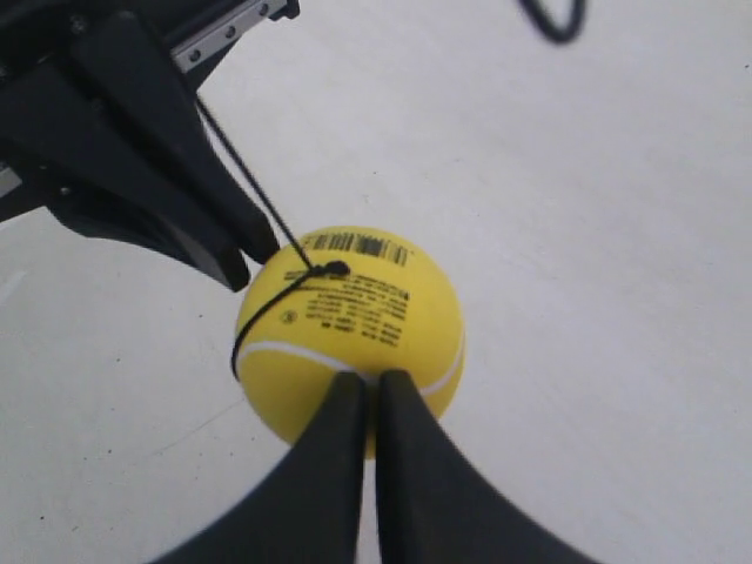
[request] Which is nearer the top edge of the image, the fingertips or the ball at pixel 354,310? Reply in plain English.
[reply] The ball at pixel 354,310 is closer to the top edge than the fingertips.
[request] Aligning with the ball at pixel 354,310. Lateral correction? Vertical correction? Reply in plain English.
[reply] Just 0.4 cm left and 2.1 cm up.
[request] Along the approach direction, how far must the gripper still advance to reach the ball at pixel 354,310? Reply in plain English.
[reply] 0.5 cm more.
